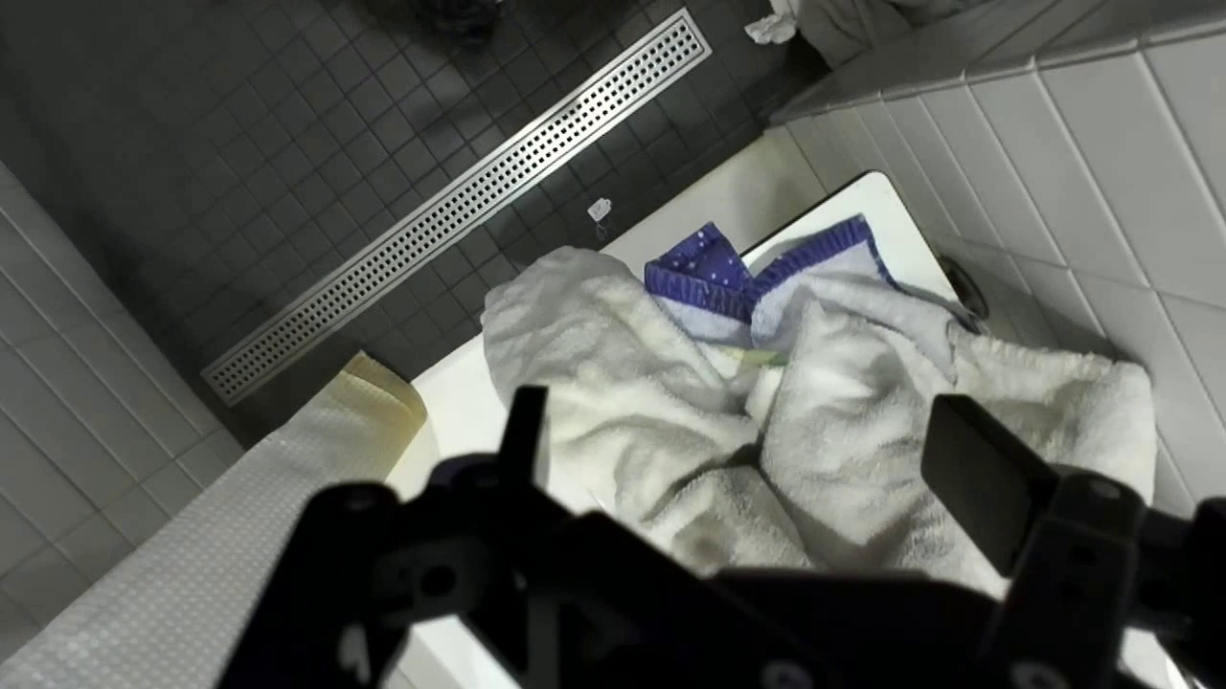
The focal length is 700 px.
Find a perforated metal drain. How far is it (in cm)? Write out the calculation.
Location: (657, 60)
Opposite edges: (442, 190), (470, 227)
Apparent size = sqrt((470 - 442)^2 + (227 - 190)^2) = 46 px
True size ≈ 6.9 cm
Depth = focal length * true size / apparent size = 700 * 6.9 / 46 = 105.0 cm
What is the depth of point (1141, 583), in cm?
11.2
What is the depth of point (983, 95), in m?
0.422
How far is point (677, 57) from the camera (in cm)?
99.9
